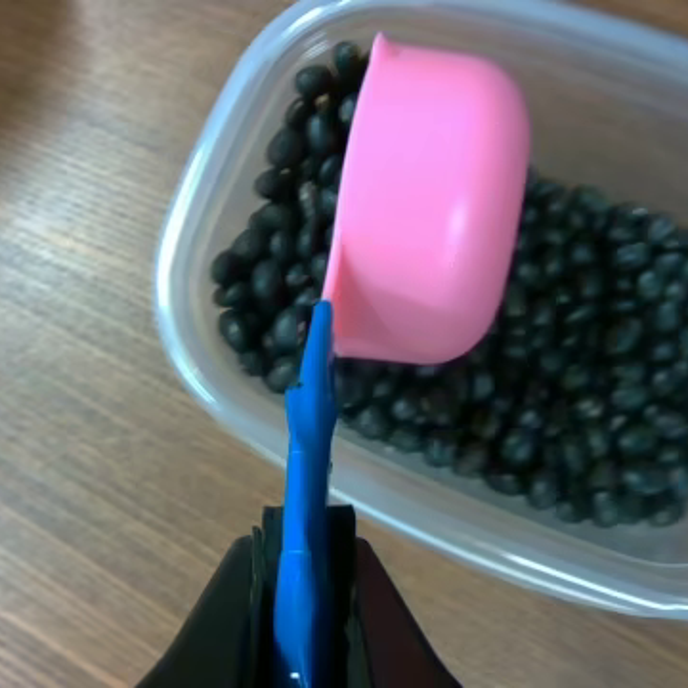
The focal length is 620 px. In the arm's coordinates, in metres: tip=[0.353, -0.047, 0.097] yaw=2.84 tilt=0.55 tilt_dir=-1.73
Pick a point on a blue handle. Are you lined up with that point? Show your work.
Blue handle: at (301, 595)
Going straight down, the gripper lands at: (303, 570)
Error right in the picture ≈ 0.002 m
Error up in the picture ≈ 0.003 m
Picture right, in the arm's axes = (cos(yaw), sin(yaw)) = (cos(2.84), sin(2.84)) = (-0.955, 0.297)
Picture up, in the arm's axes = (-sin(yaw), cos(yaw)) = (-0.297, -0.955)
Move = error right × picture right + error up × picture up = 0.002 × (-0.955, 0.297) + 0.003 × (-0.297, -0.955) = (-0.003, -0.002) m
Target = tip + move = (0.353, -0.047) + (-0.003, -0.002) = (0.350, -0.049) m
Distance to move = √((-0.003)² + (-0.002)²) = 0.004 m
Lined up (within 0.02 m)? 0.004 < 0.02, so yes
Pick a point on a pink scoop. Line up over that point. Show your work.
Pink scoop: at (436, 153)
Going straight down, the gripper lands at: (303, 570)
Error right in the picture ≈ 0.025 m
Error up in the picture ≈ 0.076 m
Picture right, in the arm's axes = (cos(yaw), sin(yaw)) = (cos(2.84), sin(2.84)) = (-0.955, 0.297)
Picture up, in the arm's axes = (-sin(yaw), cos(yaw)) = (-0.297, -0.955)
Move = error right × picture right + error up × picture up = 0.025 × (-0.955, 0.297) + 0.076 × (-0.297, -0.955) = (-0.046, -0.065) m
Target = tip + move = (0.353, -0.047) + (-0.046, -0.065) = (0.307, -0.112) m
Distance to move = √((-0.046)² + (-0.065)²) = 0.080 m
Lined up before moving (within 0.02 m)? 0.080 ≥ 0.02, so no
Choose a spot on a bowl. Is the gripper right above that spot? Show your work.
Bowl: at (675, 125)
Going straight down, the gripper lands at: (303, 570)
Error right in the picture ≈ 0.114 m
Error up in the picture ≈ 0.121 m
Picture right, in the arm's axes = (cos(yaw), sin(yaw)) = (cos(2.84), sin(2.84)) = (-0.955, 0.297)
Picture up, in the arm's axes = (-sin(yaw), cos(yaw)) = (-0.297, -0.955)
Move = error right × picture right + error up × picture up = 0.114 × (-0.955, 0.297) + 0.121 × (-0.297, -0.955) = (-0.145, -0.082) m
Target = tip + move = (0.353, -0.047) + (-0.145, -0.082) = (0.208, -0.129) m
Distance to move = √((-0.145)² + (-0.082)²) = 0.167 m
Lined up (within 0.02 m)? 0.167 ≥ 0.02, so no
